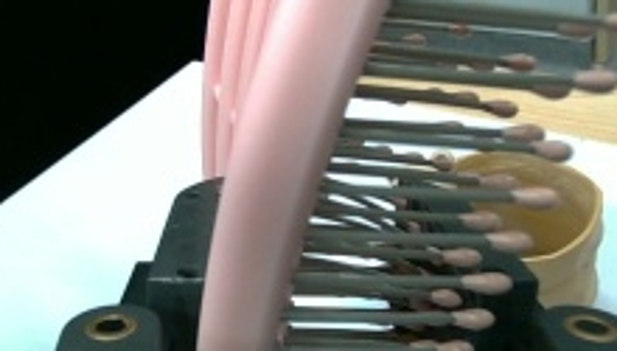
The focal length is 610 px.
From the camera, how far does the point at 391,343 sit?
0.078 metres

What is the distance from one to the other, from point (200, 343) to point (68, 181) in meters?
0.512

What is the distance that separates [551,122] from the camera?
45.0 centimetres

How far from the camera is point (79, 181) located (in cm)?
52.7

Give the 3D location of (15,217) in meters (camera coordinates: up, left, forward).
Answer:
(-0.036, 0.253, 0.506)

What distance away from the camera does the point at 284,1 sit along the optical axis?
5.2 centimetres

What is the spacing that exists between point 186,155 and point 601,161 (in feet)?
1.018

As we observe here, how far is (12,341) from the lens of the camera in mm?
390

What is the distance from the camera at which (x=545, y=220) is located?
30.0 cm

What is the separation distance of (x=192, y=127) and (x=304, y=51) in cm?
50.9

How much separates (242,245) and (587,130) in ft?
1.412

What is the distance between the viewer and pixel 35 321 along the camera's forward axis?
40.1cm

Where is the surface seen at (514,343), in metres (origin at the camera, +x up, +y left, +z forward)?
(-0.021, -0.026, 0.079)

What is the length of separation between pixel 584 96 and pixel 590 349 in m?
0.443

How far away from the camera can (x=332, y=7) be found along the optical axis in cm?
5.1

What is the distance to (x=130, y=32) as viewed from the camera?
4.455ft

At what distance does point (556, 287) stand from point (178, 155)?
0.342 meters

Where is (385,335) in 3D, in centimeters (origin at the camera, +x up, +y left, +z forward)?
(-2.1, -1.0, 8.1)
